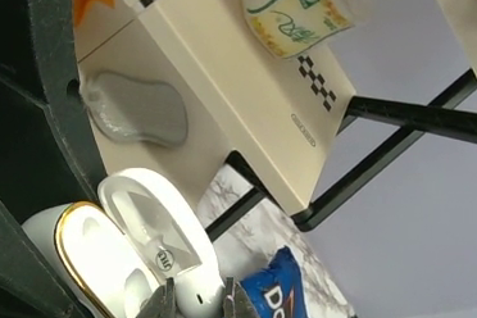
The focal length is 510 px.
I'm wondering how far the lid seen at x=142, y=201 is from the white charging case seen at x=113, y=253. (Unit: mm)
17
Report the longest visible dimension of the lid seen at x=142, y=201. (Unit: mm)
38
